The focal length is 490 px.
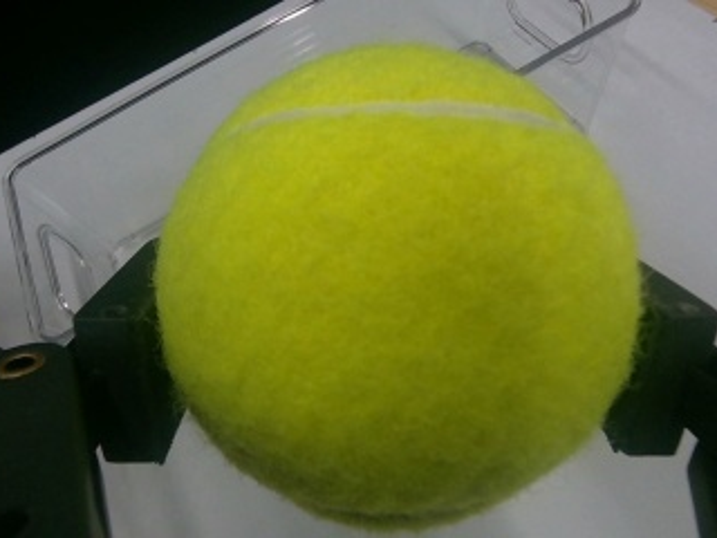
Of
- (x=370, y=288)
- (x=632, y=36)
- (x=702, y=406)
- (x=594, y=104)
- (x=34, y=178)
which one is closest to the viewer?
(x=370, y=288)

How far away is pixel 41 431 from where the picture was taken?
0.057m

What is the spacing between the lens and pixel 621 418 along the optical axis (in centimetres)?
8.1

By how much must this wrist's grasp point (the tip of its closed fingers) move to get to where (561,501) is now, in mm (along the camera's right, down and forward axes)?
(71, 77, 69)

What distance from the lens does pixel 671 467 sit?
0.181 m

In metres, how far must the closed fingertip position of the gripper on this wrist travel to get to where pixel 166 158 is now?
0.196

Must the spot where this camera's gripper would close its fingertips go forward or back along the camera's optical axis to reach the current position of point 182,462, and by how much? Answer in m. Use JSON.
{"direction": "forward", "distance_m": 0.098}

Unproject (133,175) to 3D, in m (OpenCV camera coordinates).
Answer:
(-0.121, -0.050, 0.256)

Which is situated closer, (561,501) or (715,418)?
(715,418)

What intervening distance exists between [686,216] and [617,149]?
0.047 m

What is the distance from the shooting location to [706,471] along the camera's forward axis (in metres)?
0.072

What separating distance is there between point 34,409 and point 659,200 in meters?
0.253

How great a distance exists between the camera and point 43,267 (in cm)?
18.9

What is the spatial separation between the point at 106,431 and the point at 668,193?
24.8 centimetres

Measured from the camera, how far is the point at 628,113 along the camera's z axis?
25.5 cm

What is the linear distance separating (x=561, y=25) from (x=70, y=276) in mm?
279

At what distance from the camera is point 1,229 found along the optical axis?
295 mm

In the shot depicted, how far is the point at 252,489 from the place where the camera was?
200 millimetres

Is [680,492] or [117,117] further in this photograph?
[117,117]

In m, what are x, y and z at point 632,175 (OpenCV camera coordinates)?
(0.131, -0.045, 0.238)

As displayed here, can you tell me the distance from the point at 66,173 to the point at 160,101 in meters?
0.057

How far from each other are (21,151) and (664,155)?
0.396 meters

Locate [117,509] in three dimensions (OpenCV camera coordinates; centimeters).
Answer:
(-10.5, 10.5, 20.5)

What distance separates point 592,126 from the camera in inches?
10.11

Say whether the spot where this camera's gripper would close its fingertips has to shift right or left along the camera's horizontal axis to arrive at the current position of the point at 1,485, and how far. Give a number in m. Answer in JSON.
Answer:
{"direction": "left", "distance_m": 0.042}

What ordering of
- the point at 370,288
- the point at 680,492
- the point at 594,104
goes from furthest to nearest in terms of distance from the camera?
the point at 594,104 → the point at 680,492 → the point at 370,288
